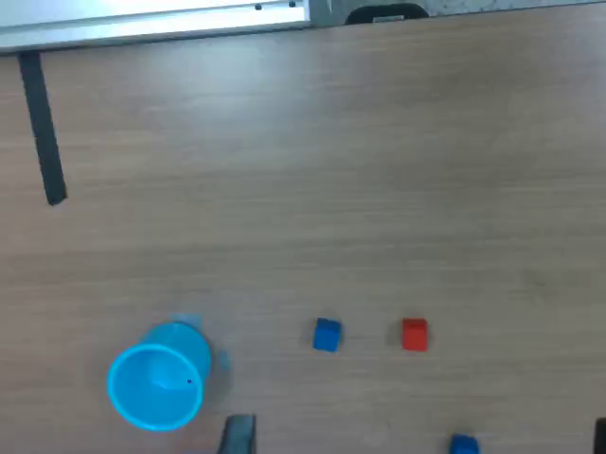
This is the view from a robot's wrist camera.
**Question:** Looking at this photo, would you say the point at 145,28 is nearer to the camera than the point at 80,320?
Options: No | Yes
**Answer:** Yes

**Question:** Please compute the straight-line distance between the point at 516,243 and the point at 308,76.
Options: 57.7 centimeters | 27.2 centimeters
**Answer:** 27.2 centimeters

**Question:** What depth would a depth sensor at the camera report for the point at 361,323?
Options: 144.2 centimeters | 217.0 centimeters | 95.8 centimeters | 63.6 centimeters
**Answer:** 63.6 centimeters

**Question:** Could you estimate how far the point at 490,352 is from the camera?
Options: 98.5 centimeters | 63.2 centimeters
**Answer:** 63.2 centimeters

